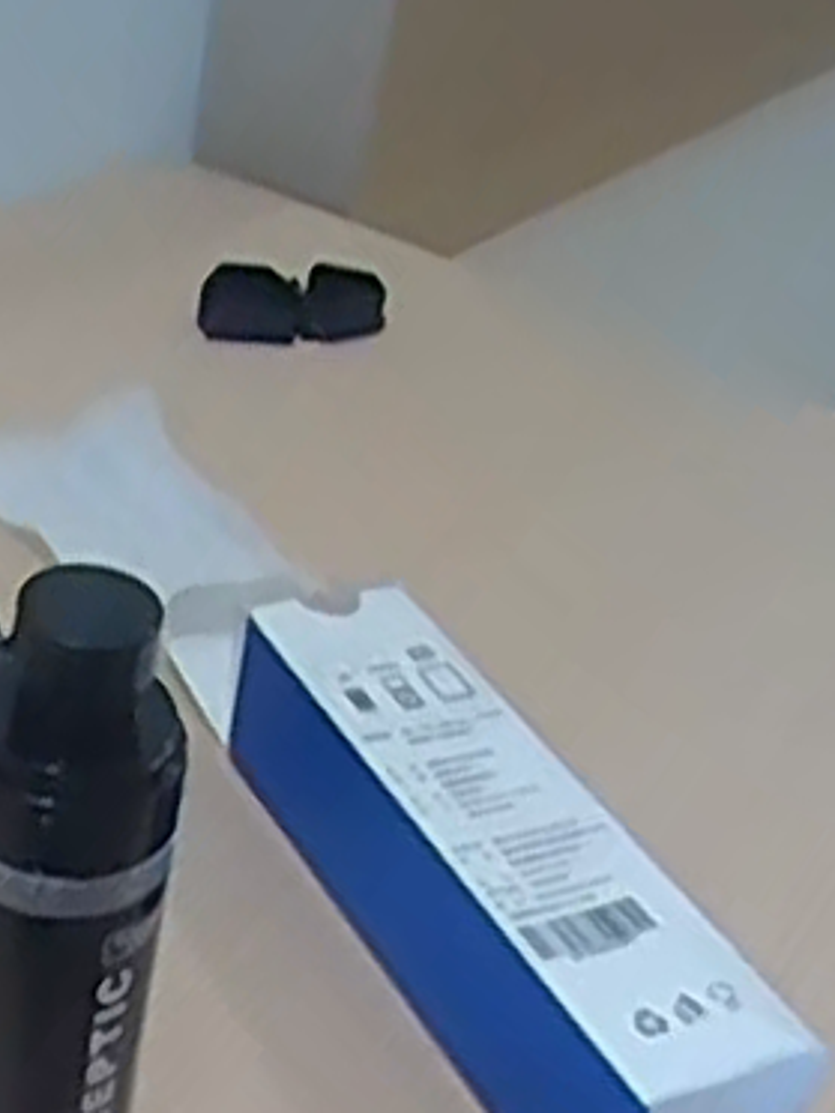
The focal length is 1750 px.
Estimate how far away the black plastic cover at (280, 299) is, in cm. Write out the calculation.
Edges: (197, 303), (385, 303)
Physical size: about 7.3 cm
Apparent size = 385 - 197 = 188 px
Distance = focal length * physical size / apparent size = 1750 * 7.3 / 188 = 68.0 cm
